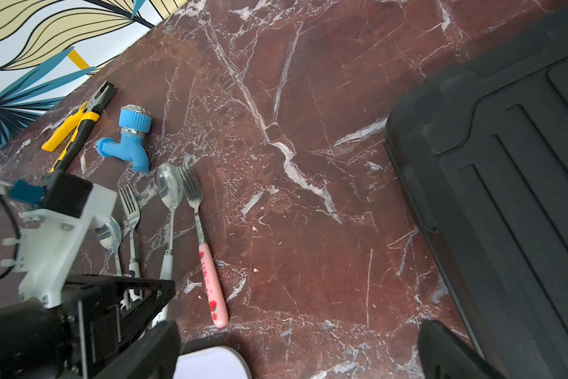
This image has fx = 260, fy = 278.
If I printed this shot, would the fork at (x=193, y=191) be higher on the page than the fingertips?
yes
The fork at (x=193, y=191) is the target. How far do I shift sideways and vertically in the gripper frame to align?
128 mm left, then 56 mm down
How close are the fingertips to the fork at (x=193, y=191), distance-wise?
257 mm
